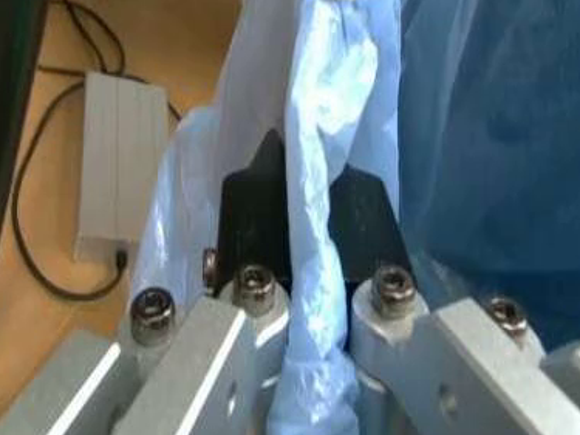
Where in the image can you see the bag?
(504, 64)

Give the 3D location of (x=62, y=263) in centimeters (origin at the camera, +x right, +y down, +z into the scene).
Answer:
(-29.8, 4.6, 64.0)

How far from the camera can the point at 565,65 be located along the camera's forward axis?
0.629 feet

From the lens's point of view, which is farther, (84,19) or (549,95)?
(84,19)

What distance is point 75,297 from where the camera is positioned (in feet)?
2.044

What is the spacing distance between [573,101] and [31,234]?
63.4cm

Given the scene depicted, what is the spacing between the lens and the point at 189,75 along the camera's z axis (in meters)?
0.933

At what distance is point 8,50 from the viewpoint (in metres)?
0.286

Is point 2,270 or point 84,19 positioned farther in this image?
point 84,19

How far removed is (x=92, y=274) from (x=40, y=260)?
65 mm

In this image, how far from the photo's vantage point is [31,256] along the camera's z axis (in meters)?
0.626

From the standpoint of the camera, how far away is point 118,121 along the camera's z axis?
2.451 ft

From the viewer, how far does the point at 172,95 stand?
2.906 feet

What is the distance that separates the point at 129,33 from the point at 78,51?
0.115 meters

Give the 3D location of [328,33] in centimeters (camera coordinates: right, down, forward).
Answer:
(0.8, -3.0, 10.9)

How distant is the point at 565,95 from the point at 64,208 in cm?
64.3

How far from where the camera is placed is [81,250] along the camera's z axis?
64.4 centimetres
